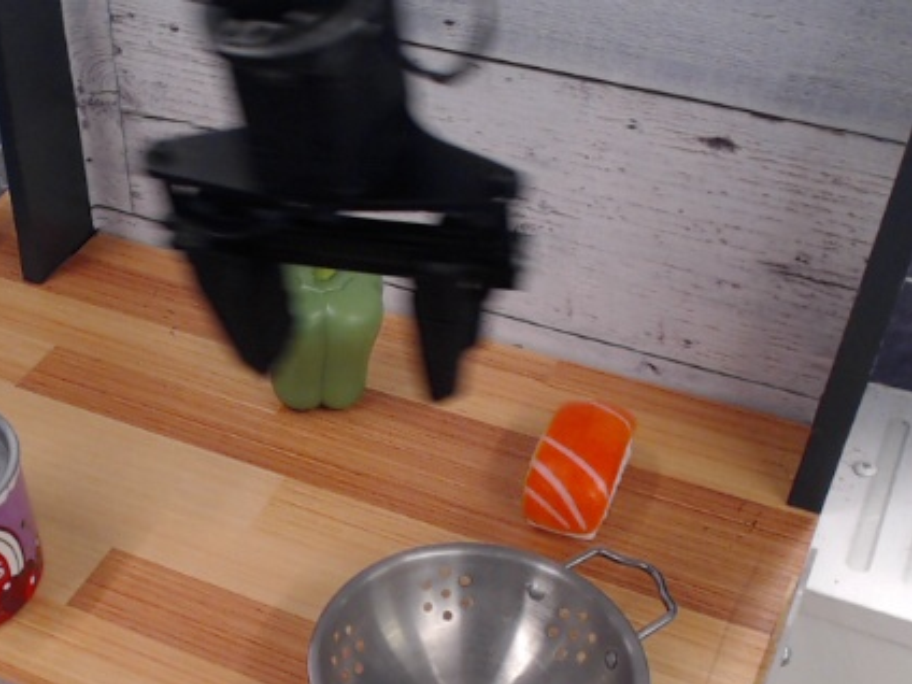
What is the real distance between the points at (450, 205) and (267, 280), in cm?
7.8
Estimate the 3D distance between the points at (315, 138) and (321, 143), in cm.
0.2
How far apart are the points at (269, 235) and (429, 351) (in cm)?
5.2
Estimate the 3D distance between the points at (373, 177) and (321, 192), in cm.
1.4
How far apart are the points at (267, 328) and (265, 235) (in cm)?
4.1
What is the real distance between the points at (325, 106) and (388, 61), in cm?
3.4
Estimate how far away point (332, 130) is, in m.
0.305
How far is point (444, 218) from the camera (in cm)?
32.6
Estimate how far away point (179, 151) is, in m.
0.347
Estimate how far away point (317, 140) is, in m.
0.310
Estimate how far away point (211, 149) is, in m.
0.345
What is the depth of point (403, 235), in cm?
33.6
